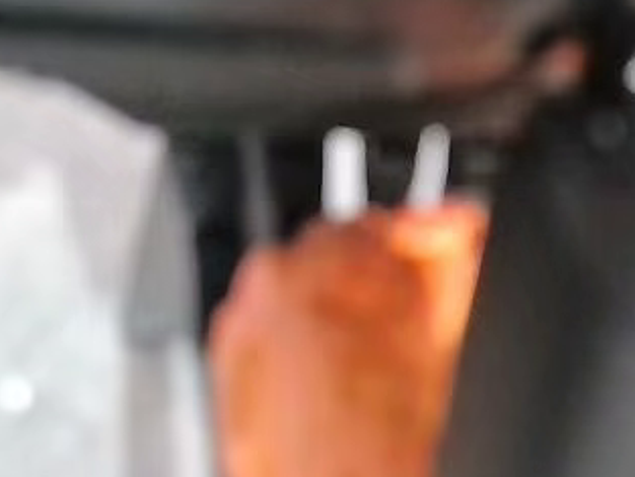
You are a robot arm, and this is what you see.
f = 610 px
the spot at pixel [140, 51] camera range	2.3 in
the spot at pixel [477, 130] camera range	3.2 in
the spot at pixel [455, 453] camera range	2.6 in
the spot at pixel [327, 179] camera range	5.6 in
